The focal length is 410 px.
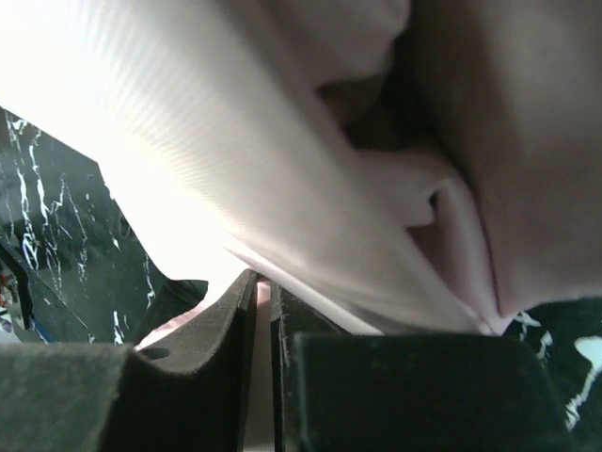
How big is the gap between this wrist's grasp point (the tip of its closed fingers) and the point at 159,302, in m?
0.083

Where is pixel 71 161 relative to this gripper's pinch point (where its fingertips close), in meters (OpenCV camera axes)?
(-0.123, -0.058, 0.088)

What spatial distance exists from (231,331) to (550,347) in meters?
0.079

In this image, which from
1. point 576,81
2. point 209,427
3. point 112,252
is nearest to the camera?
point 209,427

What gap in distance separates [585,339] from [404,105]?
0.071m

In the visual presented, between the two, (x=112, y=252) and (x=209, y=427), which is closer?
(x=209, y=427)

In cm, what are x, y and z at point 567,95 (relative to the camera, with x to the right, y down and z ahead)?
(5.5, -2.7, 8.6)

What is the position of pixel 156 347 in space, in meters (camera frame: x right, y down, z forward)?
(-0.028, 0.023, 0.076)

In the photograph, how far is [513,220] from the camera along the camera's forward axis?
98mm

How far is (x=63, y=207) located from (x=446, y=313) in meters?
0.251

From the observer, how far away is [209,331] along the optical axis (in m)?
0.087

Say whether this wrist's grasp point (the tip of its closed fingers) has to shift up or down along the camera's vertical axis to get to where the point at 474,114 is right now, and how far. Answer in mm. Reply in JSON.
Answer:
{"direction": "up", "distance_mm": 45}

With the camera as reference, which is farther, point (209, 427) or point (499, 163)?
point (499, 163)

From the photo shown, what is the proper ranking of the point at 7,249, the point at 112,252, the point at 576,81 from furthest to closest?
the point at 7,249 > the point at 112,252 > the point at 576,81

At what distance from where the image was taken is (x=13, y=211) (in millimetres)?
326

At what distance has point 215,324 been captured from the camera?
92 mm

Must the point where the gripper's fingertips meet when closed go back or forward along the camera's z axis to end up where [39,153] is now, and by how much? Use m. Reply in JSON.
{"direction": "forward", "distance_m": 0.112}

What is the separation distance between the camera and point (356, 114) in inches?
4.27

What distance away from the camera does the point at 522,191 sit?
0.314ft

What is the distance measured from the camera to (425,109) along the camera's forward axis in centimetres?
10.6

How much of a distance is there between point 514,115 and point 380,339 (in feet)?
0.257

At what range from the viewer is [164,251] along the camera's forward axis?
0.602ft

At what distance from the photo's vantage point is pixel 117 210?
0.715 feet

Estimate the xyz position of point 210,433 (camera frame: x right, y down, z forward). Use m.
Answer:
(-0.015, 0.034, 0.066)

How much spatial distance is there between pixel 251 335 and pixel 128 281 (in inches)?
5.86

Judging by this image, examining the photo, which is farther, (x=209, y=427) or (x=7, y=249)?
(x=7, y=249)

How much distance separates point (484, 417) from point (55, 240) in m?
0.319
